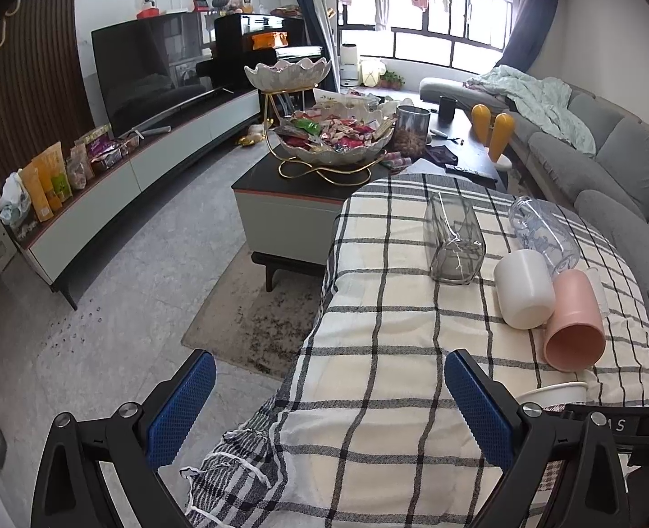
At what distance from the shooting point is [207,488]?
14.2 cm

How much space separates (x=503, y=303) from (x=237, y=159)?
1.83m

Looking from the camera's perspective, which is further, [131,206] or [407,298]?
[131,206]

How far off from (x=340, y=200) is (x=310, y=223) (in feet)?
0.32

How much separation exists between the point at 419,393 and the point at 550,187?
1.46 meters

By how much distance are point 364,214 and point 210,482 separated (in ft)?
1.17

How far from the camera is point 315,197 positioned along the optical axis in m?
0.58

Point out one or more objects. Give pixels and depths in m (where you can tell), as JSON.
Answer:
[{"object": "snack bowl", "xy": [333, 142], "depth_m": 0.584}, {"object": "grey sofa", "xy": [626, 160]}, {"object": "cloth-covered table", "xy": [378, 350], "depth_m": 0.237}]

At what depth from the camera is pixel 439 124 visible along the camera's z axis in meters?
1.02

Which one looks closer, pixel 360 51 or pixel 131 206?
pixel 131 206

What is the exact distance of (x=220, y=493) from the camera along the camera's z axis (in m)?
0.14

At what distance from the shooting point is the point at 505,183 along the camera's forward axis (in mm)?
1260

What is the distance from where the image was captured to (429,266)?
0.953ft

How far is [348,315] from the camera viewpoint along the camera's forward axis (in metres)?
0.27

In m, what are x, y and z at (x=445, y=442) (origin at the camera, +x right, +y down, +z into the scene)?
(0.097, 0.143, 0.173)

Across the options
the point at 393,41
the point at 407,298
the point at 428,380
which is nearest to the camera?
the point at 428,380

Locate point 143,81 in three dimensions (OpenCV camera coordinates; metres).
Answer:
(-1.101, -1.112, 1.135)

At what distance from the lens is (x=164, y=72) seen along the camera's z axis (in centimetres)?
127.2
